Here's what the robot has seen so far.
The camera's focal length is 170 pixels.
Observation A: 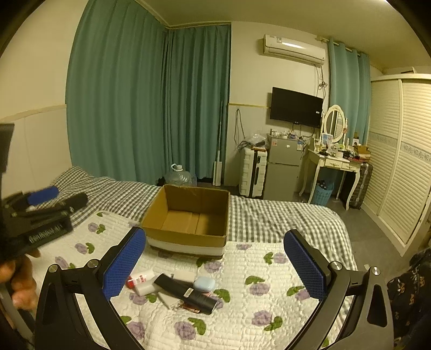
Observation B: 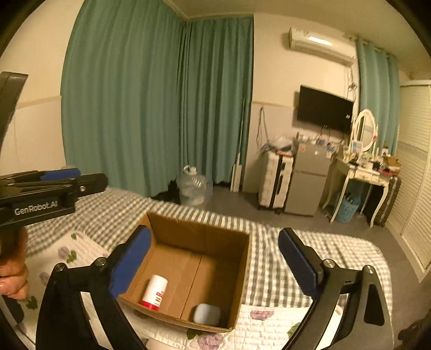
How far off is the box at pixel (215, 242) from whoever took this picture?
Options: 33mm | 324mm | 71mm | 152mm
324mm

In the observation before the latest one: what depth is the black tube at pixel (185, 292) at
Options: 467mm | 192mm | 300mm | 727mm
300mm

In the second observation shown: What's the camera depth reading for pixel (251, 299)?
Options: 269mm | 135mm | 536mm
269mm

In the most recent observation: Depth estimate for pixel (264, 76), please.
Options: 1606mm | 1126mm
1606mm

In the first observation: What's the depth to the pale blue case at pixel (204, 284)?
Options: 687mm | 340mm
340mm

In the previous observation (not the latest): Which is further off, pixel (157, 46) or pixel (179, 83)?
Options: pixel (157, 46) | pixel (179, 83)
pixel (179, 83)

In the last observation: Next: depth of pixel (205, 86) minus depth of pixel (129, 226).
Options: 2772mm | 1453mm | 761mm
1453mm

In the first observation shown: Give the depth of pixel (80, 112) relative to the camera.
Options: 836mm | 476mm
836mm

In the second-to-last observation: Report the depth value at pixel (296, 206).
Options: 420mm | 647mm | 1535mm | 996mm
647mm

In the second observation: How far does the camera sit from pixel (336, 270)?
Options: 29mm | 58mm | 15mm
58mm

